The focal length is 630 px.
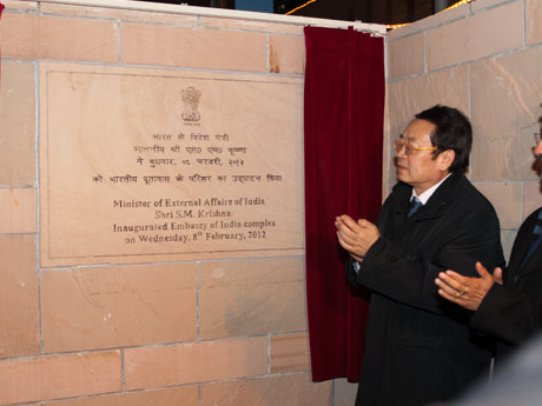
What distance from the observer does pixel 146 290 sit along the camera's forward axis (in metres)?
2.95

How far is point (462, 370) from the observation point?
91.6 inches

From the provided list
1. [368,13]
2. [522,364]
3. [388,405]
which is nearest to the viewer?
[522,364]

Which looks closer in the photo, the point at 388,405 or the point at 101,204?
the point at 388,405

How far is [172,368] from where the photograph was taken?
2.99 m

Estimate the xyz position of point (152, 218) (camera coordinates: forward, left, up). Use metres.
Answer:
(2.96, 0.55, -0.07)

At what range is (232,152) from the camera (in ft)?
10.2

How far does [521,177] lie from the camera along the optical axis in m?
2.56

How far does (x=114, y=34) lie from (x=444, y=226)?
170cm

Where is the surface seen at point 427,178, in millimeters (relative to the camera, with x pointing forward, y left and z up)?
(2530, -627, 99)

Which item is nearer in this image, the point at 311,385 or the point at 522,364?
the point at 522,364

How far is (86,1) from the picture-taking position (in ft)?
9.39

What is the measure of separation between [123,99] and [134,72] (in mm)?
139

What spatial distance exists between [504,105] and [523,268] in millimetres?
924

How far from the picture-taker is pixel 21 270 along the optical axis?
9.12ft

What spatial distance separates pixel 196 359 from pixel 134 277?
50 centimetres

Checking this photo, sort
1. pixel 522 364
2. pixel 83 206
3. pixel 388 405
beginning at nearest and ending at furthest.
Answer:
pixel 522 364 → pixel 388 405 → pixel 83 206

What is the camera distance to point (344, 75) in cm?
322

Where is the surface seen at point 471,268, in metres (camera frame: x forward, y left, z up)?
(2.25, -0.72, -0.24)

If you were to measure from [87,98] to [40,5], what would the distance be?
0.44 m

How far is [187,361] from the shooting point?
3.02 meters

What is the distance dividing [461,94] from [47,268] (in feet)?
6.57

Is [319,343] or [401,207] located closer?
[401,207]
